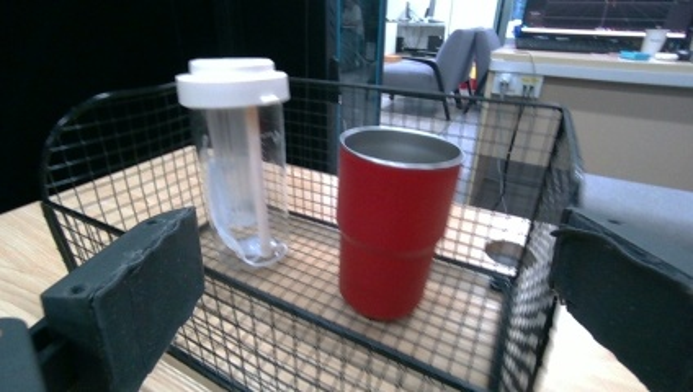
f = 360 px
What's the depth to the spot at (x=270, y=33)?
approx. 134 centimeters
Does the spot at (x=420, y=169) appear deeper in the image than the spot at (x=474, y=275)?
no
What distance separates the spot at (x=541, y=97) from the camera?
approx. 135 centimeters
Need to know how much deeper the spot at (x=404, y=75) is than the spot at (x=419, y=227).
approx. 298 centimeters
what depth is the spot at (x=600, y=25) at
approx. 147 centimeters
